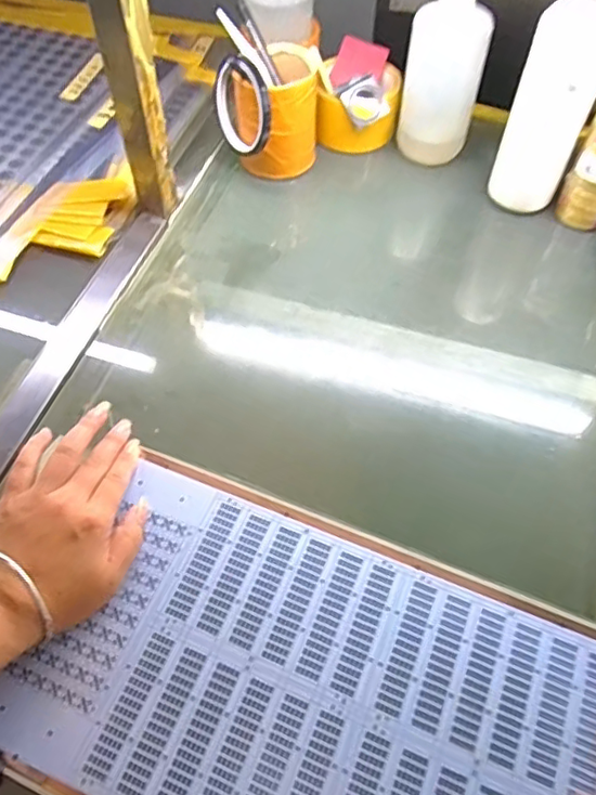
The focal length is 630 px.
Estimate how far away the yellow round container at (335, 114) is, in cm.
70.4
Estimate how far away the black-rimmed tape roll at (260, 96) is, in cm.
63.3
